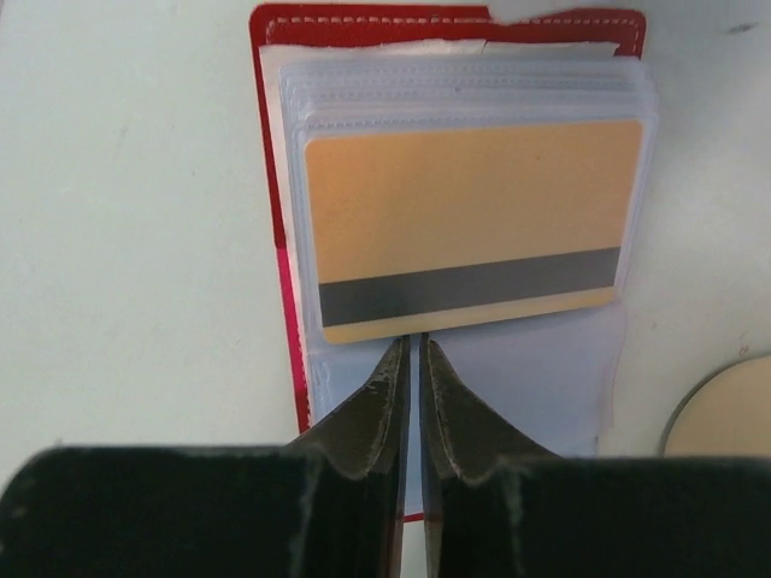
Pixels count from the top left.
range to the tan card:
12.9 cm.
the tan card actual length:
8.4 cm.
